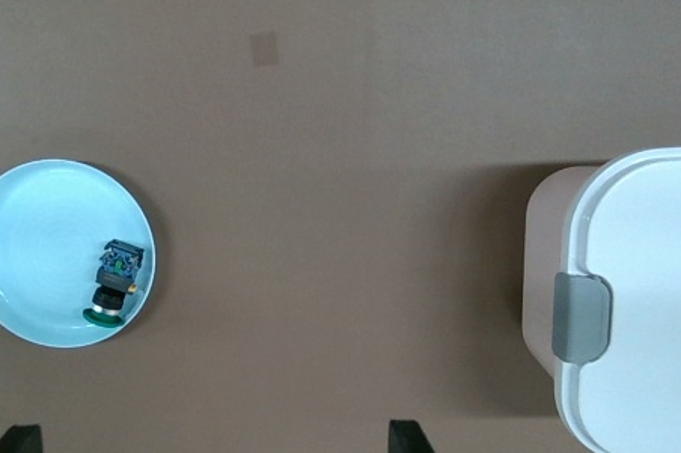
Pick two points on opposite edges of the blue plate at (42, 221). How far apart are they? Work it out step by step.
Actual size: about 18.3 cm
Opposite edges: (59, 160), (59, 346)
Size in the image = 346 - 160 = 186 px
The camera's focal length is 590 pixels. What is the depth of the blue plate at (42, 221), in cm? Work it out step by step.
Depth = focal length * actual size / size in the image = 590 * 18.3 / 186 = 58.0 cm
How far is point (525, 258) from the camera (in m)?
0.55
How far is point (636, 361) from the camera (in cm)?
41.6
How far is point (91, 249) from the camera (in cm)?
57.0
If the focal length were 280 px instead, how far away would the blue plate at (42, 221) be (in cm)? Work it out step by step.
Depth = focal length * actual size / size in the image = 280 * 18.3 / 186 = 27.5 cm
